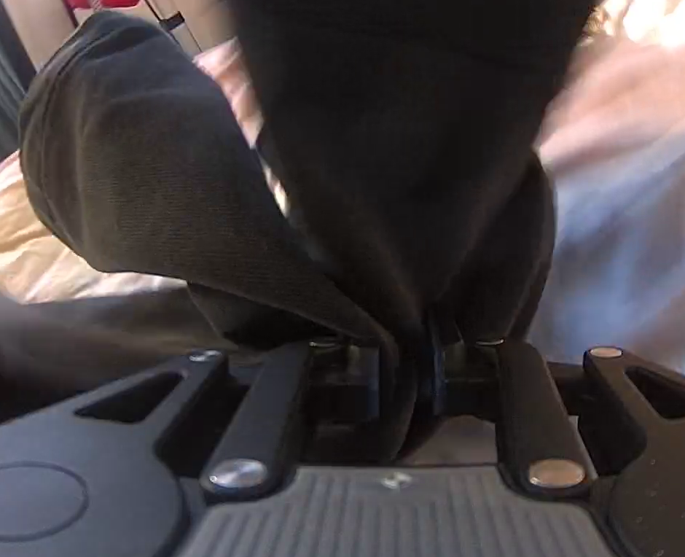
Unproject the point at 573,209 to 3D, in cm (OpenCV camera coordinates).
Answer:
(12.9, -3.6, 28.3)

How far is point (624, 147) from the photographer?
0.297 meters

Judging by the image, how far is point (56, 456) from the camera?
2.41 inches

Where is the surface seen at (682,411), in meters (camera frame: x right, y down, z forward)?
(0.053, 0.023, 0.072)

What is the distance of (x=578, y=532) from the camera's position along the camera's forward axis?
4.9cm

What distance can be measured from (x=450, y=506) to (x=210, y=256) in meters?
0.079

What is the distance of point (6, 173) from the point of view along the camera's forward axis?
23.40 inches

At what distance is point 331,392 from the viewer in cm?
9.4

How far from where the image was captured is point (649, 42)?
1.135 feet

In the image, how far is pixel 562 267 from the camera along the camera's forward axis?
26.7cm

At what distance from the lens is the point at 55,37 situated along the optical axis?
3.237 feet

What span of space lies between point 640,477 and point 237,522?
0.046 meters

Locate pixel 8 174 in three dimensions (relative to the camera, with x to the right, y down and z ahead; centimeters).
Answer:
(-43.2, -11.3, 59.2)

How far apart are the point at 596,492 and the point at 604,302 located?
0.711 ft

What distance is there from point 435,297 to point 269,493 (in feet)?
0.230

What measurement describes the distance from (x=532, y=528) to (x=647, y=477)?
16mm

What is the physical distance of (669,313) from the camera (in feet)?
0.724
